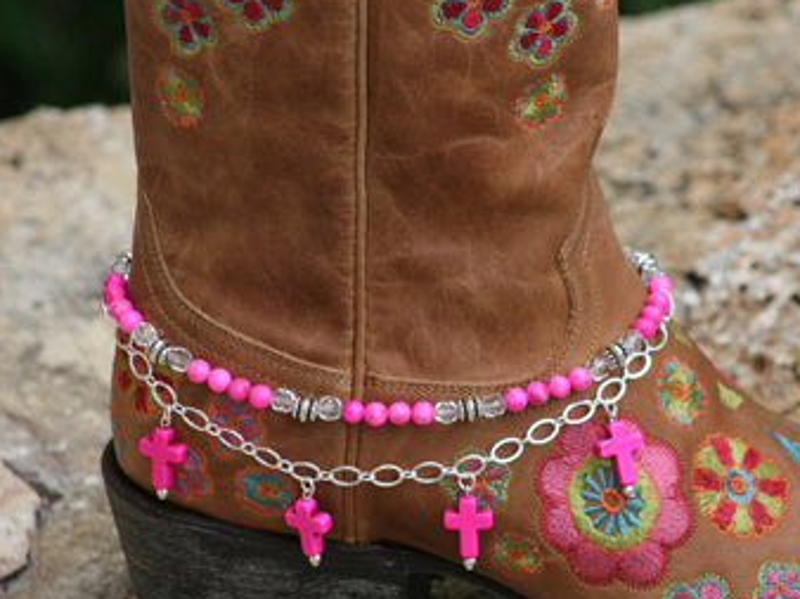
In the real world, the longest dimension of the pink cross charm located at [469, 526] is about 0.021 m.
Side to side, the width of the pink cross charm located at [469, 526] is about 0.013 m.
